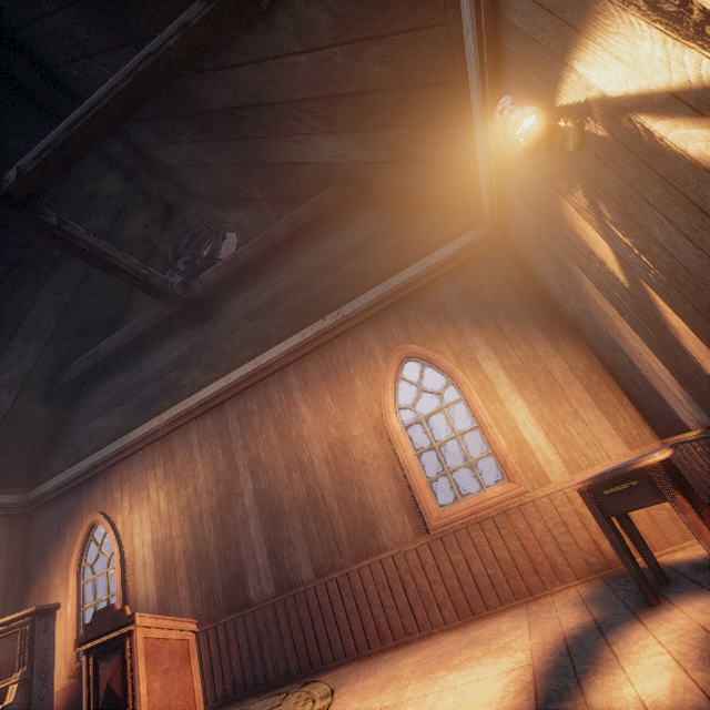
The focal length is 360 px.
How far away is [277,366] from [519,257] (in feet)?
12.3

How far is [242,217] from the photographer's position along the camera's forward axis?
7.22 m

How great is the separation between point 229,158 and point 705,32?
20.5 ft

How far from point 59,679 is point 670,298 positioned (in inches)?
356

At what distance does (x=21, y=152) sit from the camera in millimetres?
5840

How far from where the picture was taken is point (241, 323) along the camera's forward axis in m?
6.32

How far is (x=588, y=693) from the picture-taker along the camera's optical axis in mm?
1830

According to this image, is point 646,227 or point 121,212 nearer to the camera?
point 646,227

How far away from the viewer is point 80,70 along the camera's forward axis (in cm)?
530

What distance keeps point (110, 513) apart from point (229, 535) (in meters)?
2.61

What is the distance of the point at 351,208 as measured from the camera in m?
6.14

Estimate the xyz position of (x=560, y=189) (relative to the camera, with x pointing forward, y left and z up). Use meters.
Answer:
(2.87, -1.66, 1.34)

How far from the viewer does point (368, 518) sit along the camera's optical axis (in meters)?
4.39

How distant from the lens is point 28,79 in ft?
17.9

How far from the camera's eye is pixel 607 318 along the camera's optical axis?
3.26m

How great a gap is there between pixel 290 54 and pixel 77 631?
8.55 meters

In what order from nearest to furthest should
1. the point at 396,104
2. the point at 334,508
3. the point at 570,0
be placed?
1. the point at 570,0
2. the point at 396,104
3. the point at 334,508

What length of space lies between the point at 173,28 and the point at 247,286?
364 centimetres

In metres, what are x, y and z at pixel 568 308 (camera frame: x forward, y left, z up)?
(3.98, -2.40, 0.52)

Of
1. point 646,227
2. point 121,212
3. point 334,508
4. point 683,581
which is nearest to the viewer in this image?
point 646,227

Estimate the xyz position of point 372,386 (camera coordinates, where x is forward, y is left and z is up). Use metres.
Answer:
(4.91, -0.24, -0.44)

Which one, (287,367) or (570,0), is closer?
(570,0)
